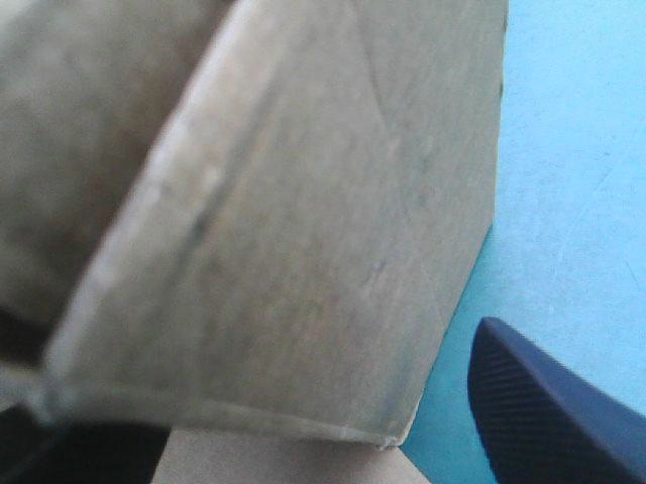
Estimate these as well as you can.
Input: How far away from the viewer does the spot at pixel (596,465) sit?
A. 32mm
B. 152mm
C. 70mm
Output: C
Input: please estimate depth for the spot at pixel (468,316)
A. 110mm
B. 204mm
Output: B
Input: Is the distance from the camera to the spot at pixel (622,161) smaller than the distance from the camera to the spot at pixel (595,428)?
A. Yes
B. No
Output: B
